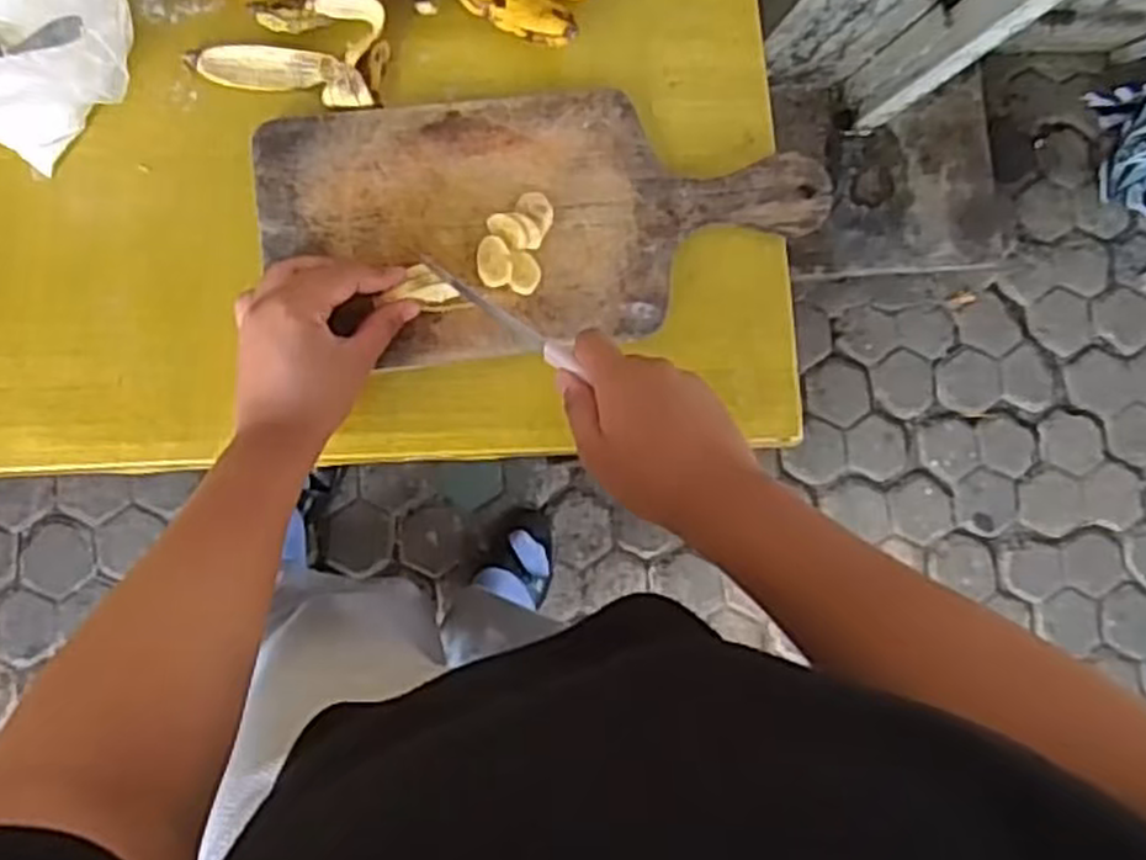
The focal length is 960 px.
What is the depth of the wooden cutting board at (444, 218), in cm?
62.2
